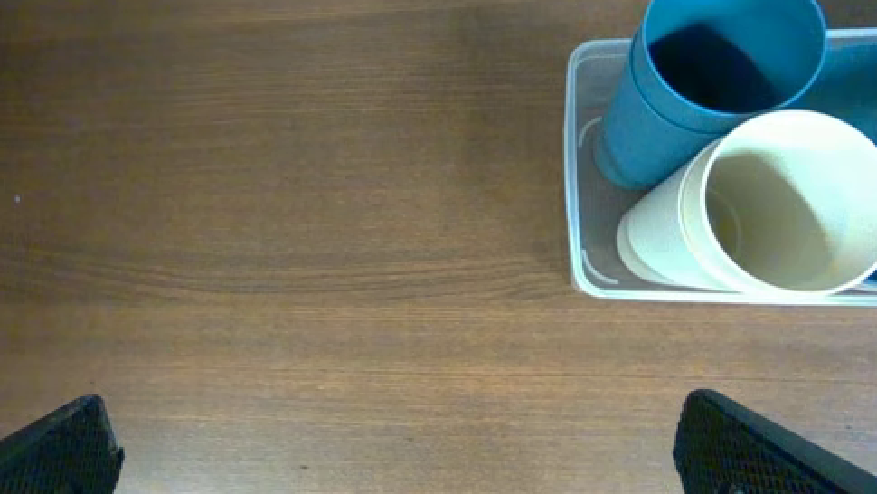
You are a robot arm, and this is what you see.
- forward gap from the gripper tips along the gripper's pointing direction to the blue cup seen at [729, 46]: 0.311 m
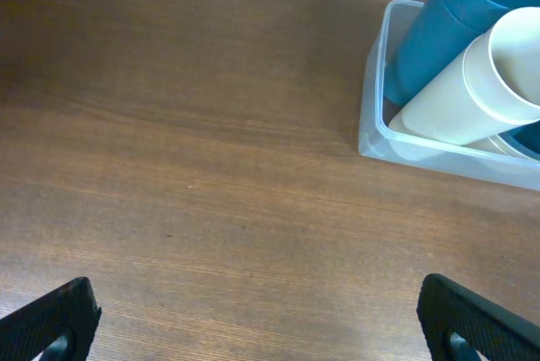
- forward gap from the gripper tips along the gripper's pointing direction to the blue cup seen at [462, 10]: 0.265 m
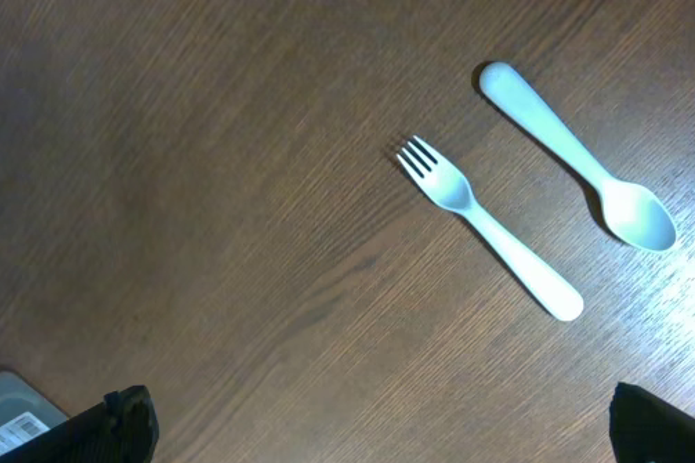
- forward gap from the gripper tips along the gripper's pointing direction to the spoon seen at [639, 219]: 0.195 m
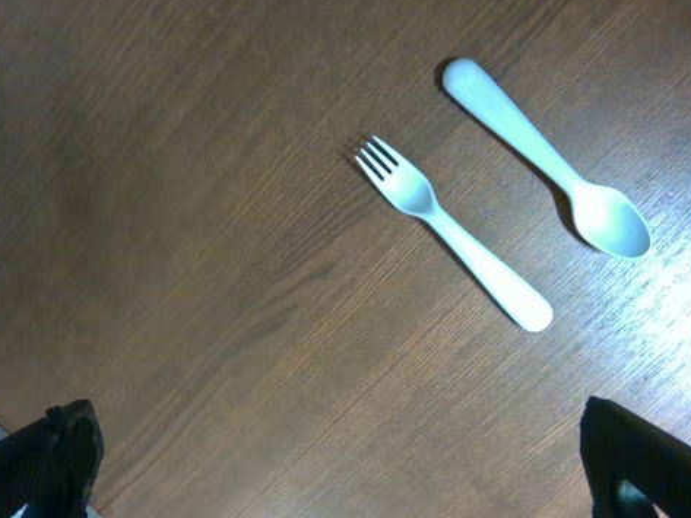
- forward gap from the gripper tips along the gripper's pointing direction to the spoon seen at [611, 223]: 0.195 m
